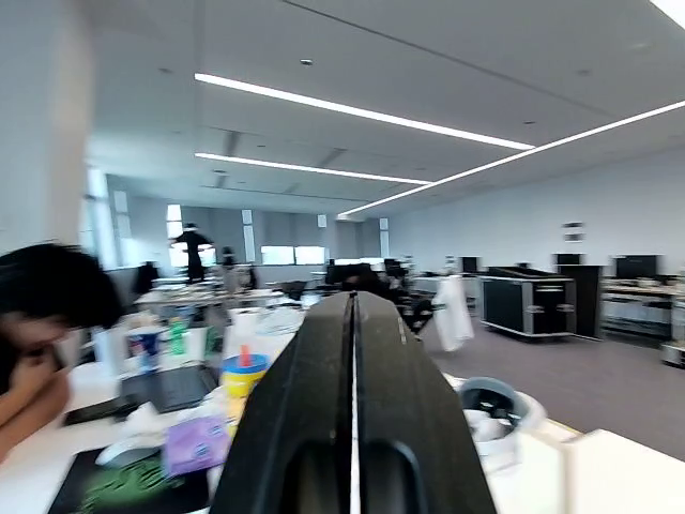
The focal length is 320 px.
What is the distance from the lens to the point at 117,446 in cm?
59.3

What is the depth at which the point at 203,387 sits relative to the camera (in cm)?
91.4

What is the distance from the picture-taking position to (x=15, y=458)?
1.909 feet

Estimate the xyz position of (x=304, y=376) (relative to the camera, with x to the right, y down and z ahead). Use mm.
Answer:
(-9, 19, 64)

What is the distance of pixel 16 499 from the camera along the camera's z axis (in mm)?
480

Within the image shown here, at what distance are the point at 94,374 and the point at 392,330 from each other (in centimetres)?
127.1

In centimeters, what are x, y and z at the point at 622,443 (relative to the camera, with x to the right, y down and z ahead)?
(54.4, 32.5, 64.2)

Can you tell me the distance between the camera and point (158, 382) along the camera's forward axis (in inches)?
37.35

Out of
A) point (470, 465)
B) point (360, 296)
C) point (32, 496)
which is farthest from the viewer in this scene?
point (32, 496)

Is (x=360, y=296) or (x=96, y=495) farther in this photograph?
(x=96, y=495)

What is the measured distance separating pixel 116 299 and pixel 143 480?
42.9cm

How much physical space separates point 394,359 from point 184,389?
1.00m

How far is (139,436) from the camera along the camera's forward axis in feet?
2.04

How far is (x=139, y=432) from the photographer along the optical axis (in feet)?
2.10

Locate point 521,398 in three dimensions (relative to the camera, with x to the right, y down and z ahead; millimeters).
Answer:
(362, 248, 683)

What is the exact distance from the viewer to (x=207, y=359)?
3.755ft

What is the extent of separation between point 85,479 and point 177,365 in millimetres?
564

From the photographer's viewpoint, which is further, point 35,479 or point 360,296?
point 35,479

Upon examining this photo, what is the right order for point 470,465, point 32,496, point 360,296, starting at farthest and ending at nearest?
point 32,496
point 360,296
point 470,465

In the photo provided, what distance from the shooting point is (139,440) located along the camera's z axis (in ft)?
2.00

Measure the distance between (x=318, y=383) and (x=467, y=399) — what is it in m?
0.80

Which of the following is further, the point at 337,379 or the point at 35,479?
the point at 35,479

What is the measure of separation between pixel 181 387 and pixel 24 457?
353 millimetres
